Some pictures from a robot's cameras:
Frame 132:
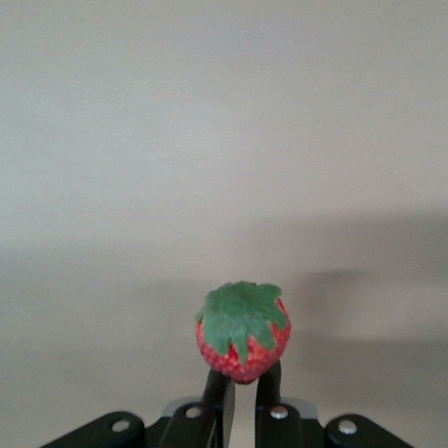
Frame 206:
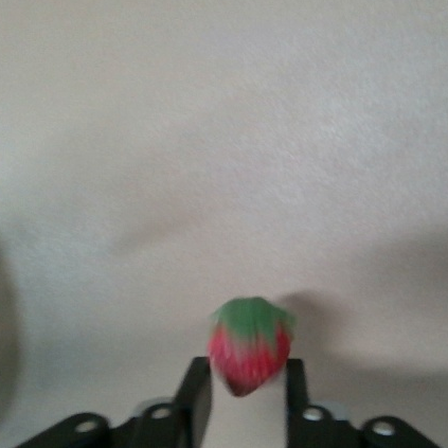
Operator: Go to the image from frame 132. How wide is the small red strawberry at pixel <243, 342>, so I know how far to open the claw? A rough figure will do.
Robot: 3 cm
